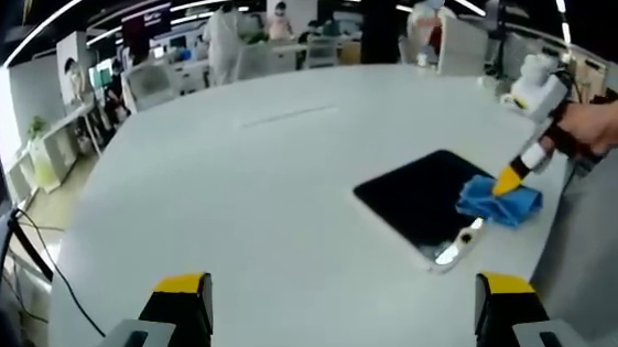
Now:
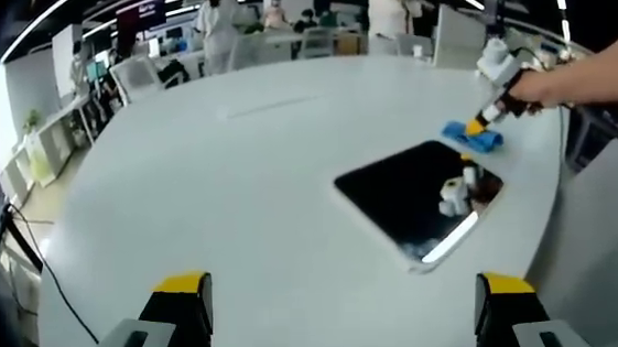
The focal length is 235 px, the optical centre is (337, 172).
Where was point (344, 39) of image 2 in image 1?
[347, 47]
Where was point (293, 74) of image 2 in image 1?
[303, 84]
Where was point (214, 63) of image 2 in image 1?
[219, 73]
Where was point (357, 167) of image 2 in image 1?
[375, 177]
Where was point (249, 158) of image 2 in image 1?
[267, 167]
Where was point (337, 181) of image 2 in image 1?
[356, 189]
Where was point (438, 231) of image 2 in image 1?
[454, 234]
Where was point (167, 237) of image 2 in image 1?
[189, 245]
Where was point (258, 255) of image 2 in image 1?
[284, 261]
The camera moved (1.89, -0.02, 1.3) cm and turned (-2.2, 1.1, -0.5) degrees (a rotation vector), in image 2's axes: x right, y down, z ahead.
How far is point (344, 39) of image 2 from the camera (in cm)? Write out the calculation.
Same point in image 1: (347, 47)
Lens distortion: too large to triangulate
Estimated depth ≈ 378.6 cm
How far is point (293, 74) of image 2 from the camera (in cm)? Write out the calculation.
Same point in image 1: (303, 84)
Lens distortion: too large to triangulate
Estimated depth ≈ 83.7 cm
